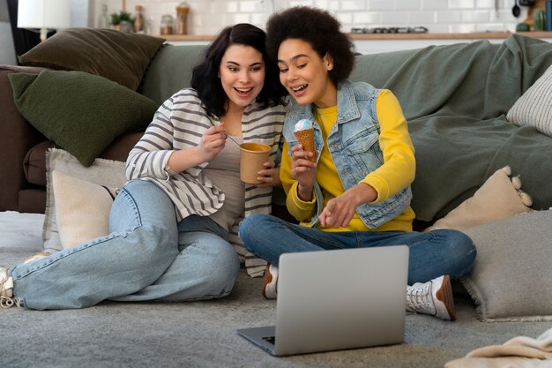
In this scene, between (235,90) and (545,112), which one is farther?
(545,112)

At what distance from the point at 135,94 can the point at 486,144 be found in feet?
4.43

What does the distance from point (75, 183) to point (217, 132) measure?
0.69m

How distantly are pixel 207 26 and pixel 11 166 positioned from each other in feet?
11.4

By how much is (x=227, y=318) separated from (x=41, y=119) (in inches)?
52.5

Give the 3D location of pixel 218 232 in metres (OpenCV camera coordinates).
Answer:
(-0.18, 0.15, 2.69)

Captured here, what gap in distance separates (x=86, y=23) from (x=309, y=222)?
4.23 metres

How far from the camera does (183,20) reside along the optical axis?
6379 millimetres

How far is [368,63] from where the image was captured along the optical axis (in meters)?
3.63

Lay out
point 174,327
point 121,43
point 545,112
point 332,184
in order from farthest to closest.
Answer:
point 121,43
point 545,112
point 332,184
point 174,327

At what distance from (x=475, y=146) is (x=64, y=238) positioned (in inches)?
55.6

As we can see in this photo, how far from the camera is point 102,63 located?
3.70 metres

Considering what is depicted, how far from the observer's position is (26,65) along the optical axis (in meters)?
3.65

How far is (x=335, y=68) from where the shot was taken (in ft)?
8.24

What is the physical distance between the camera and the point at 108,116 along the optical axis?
3195mm

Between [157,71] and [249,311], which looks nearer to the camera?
[249,311]

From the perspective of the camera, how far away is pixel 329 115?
254 cm

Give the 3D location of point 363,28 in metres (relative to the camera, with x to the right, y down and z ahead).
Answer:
(0.60, -1.06, 5.81)

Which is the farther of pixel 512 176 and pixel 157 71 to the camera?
pixel 157 71

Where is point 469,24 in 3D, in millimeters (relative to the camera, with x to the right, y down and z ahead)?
(1357, -1119, 5957)

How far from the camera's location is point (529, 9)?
18.8ft

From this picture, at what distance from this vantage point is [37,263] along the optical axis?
92.0 inches

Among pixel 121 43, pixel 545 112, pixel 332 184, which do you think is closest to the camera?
pixel 332 184
